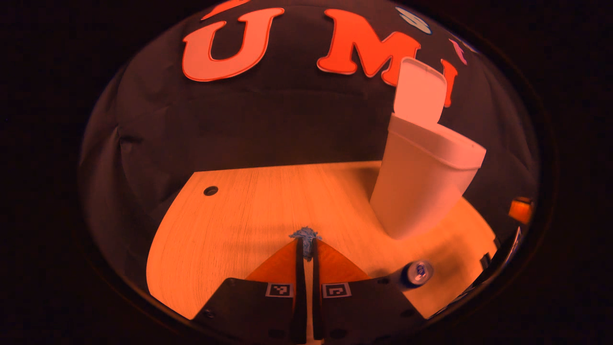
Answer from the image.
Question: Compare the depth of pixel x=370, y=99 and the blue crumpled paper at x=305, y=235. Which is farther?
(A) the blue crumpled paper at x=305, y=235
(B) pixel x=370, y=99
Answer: B

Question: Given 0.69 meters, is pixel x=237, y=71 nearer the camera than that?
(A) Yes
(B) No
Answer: A

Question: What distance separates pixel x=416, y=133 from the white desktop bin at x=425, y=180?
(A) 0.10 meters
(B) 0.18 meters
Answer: A

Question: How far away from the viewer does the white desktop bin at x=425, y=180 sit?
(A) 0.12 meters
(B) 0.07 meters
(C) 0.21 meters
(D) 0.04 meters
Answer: C

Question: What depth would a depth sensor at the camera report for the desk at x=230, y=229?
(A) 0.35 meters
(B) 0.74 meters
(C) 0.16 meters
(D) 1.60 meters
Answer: A

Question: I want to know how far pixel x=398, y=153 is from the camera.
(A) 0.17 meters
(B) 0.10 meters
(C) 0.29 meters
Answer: C

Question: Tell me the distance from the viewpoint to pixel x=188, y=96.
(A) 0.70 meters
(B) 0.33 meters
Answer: B

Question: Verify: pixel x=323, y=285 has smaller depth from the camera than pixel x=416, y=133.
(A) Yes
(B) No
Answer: A

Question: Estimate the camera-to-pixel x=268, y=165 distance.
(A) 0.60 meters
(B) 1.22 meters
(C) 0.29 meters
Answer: A

